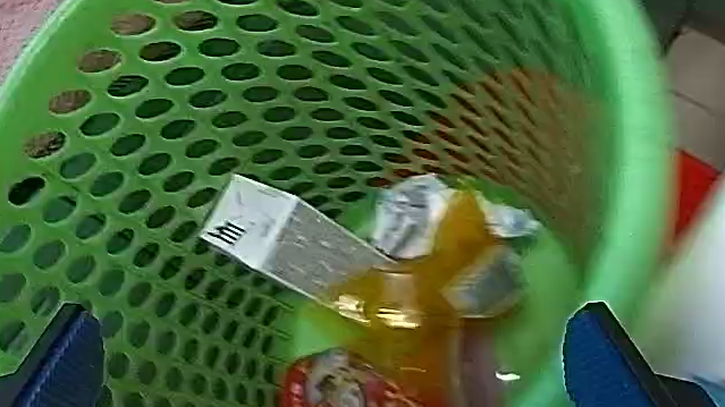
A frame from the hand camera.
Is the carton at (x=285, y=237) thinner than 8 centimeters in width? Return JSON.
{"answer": true}

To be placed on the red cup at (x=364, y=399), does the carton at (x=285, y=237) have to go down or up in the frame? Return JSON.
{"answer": "down"}

